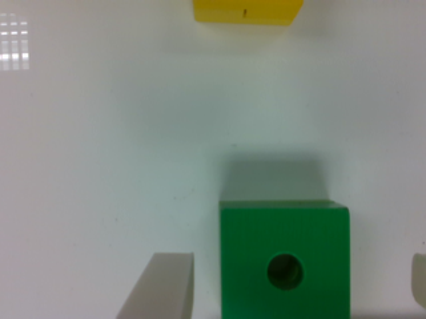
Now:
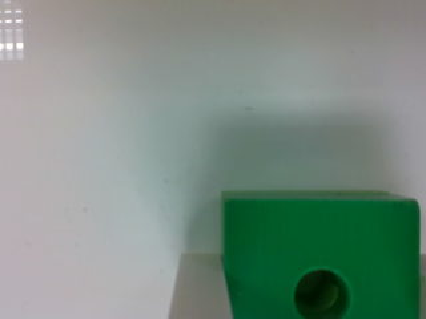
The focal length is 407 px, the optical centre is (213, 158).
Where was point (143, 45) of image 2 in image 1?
[163, 103]
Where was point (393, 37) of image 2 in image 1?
[335, 96]
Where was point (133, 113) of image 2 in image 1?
[157, 150]
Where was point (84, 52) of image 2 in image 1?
[124, 109]
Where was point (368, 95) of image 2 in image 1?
[318, 135]
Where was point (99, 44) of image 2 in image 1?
[133, 103]
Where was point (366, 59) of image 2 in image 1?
[317, 110]
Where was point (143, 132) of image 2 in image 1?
[164, 162]
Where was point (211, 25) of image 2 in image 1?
[210, 89]
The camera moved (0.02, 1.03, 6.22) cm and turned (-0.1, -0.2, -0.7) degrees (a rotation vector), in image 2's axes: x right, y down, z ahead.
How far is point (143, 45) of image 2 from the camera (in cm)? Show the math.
Match in image 1: (163, 103)
Lens distortion: small
Corrected for the turn = (163, 103) rotated by (0.1, 0.2, 0.7) degrees = (165, 102)
Disparity in y = 102 - 45 = 57 px
Pixels from centre = 102 - 158 = -56 px
Depth = (focal length * move down - pixels from centre * move ahead) / disparity = (407 * 1.03 - (-56) * 6.22) / 57 = (419.21 - (-348.32)) / 57 = 767.53 / 57 = 13.5 cm
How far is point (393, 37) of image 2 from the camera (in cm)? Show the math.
Match in image 1: (335, 96)
Lens distortion: small
Corrected for the turn = (335, 96) rotated by (0.1, 0.2, 0.7) degrees = (337, 97)
Disparity in y = 97 - 37 = 60 px
Pixels from centre = 97 - 158 = -61 px
Depth = (focal length * move down - pixels from centre * move ahead) / disparity = (407 * 1.03 - (-61) * 6.22) / 60 = (419.21 - (-379.42)) / 60 = 798.63 / 60 = 13.3 cm
